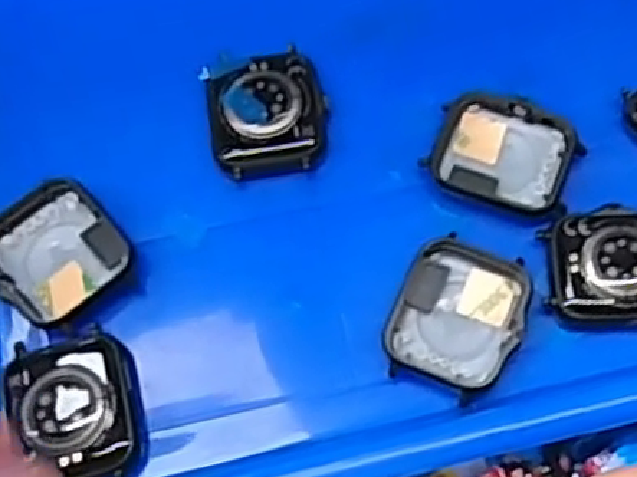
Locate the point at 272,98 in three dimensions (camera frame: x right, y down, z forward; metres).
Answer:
(-0.014, -0.045, 0.311)

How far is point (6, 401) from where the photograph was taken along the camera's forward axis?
281 millimetres

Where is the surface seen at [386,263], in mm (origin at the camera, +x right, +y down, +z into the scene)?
(22, 8, 302)

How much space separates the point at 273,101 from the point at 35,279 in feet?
0.300

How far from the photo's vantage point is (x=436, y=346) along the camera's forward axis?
283 millimetres

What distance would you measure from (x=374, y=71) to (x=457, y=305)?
0.298 feet

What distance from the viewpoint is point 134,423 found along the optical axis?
0.280 m

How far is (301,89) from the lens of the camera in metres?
0.313

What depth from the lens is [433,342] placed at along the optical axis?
0.283 meters

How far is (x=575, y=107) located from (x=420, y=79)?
0.176 ft

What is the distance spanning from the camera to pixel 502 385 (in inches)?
10.88

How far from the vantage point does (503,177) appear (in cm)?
30.3

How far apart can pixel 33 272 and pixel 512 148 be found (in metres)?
0.154

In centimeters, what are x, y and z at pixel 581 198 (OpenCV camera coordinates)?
(8.5, -1.3, 30.0)

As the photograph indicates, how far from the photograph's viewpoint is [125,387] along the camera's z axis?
28.3 centimetres

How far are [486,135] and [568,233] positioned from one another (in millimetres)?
44

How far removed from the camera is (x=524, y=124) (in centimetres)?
30.7
